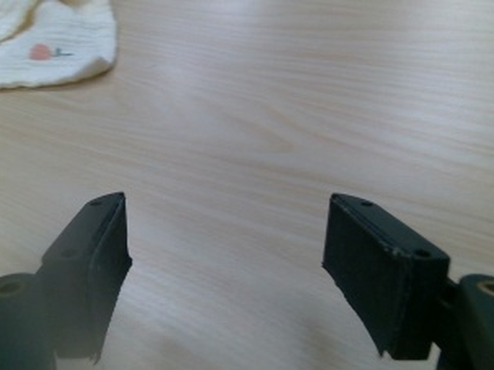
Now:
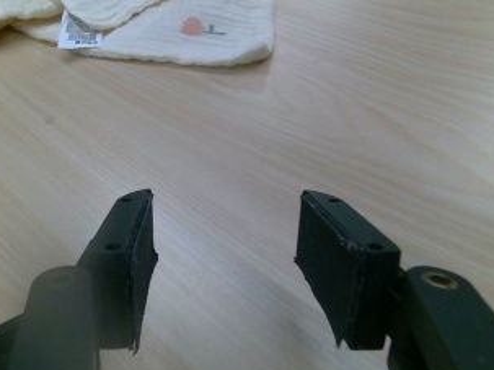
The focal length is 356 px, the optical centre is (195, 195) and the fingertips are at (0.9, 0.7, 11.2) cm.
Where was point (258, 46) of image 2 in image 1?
[94, 60]
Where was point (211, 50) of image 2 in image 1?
[56, 70]
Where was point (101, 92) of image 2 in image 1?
out of view
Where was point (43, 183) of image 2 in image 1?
out of view
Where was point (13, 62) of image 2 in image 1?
out of view
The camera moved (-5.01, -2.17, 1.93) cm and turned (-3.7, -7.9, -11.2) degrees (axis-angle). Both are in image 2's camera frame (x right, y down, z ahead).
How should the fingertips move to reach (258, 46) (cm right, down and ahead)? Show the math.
In image 1: (94, 60)
Lens distortion: small
Without the rotation = (94, 60) rotated by (3.7, 7.9, 11.2) degrees = (173, 24)
Parallax in x = 173 - 258 = -85 px
Pixels from centre = 173 - 195 = -22 px
Depth = (focal length × move right - pixels from centre × move ahead) / parallax = (356 × (-5.01) - (-22) × 1.93) / (-85) = (-1783.56 - (-42.46)) / (-85) = -1741.1 / (-85) = 20.5 cm
Right of the camera = (x - centre x) × depth / focal length = (258 - 195) × 20.5 / 356 = 3.6 cm
Down from the camera = (y - centre y) × depth / focal length = (46 - 195) × 20.5 / 356 = -8.6 cm
Offset = (right, down, depth) - fingertips = (3.6, -8.6, 20.5) - (0.9, 0.7, 11.2) = (2.7, -9.3, 9.3) cm
Is that point where the fingertips would close? no
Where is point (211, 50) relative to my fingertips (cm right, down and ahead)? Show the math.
In image 1: (56, 70)
Lens distortion: small
Without the rotation = (56, 70) rotated by (3.7, 7.9, 11.2) degrees = (135, 29)
Parallax in x = 135 - 211 = -76 px
Pixels from centre = 135 - 195 = -60 px
Depth = (focal length × move right - pixels from centre × move ahead) / parallax = (356 × (-5.01) - (-60) × 1.93) / (-76) = (-1783.56 - (-115.8)) / (-76) = -1667.76 / (-76) = 21.9 cm
Right of the camera = (x - centre x) × depth / focal length = (211 - 195) × 21.9 / 356 = 1.0 cm
Down from the camera = (y - centre y) × depth / focal length = (50 - 195) × 21.9 / 356 = -8.9 cm
Offset = (right, down, depth) - fingertips = (1.0, -8.9, 21.9) - (0.9, 0.7, 11.2) = (0.1, -9.6, 10.7) cm
Is that point where the fingertips would close? no
